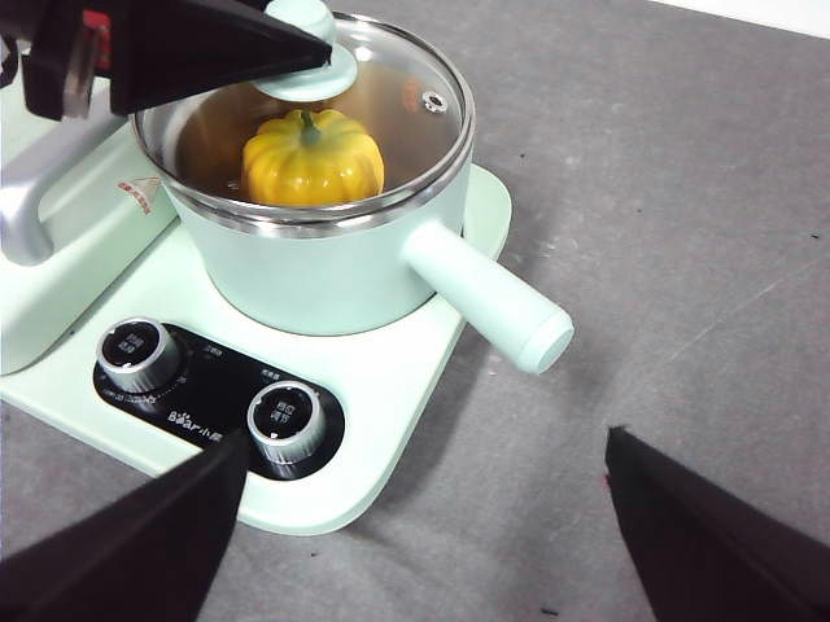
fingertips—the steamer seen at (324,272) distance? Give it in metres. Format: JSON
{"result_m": 0.159}
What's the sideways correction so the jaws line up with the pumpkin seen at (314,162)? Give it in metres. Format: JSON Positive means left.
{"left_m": 0.061}
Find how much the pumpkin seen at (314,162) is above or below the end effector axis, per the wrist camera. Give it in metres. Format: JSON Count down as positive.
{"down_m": -0.031}
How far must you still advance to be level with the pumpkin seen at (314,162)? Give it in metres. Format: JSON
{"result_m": 0.222}
